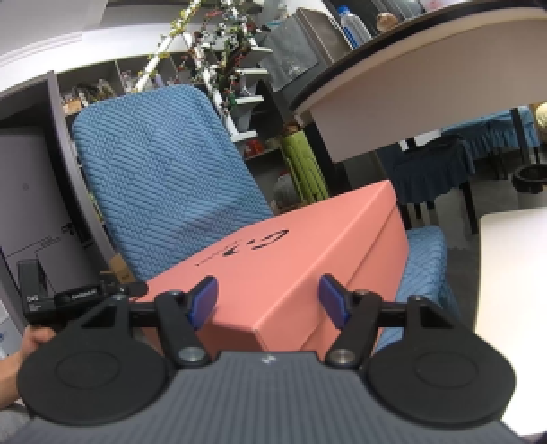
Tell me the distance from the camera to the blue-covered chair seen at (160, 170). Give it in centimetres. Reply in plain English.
Relative to the camera, the blue-covered chair seen at (160, 170) sits at a depth of 47 cm.
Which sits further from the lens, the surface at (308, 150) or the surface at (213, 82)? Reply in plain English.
Of the pair the surface at (213, 82) and the surface at (308, 150), the one farther out is the surface at (308, 150).
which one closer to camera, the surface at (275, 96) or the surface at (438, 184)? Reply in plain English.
Depth-wise, of the surface at (275, 96) and the surface at (438, 184), the nearer is the surface at (438, 184).
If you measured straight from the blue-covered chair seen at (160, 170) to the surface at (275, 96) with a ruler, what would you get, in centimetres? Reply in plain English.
The distance separating the blue-covered chair seen at (160, 170) and the surface at (275, 96) is roughly 181 cm.
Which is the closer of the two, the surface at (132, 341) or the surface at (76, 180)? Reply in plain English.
In the comparison between the surface at (132, 341) and the surface at (76, 180), the closer to the camera is the surface at (132, 341).
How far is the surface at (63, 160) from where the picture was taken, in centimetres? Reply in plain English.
The depth of the surface at (63, 160) is 125 cm.
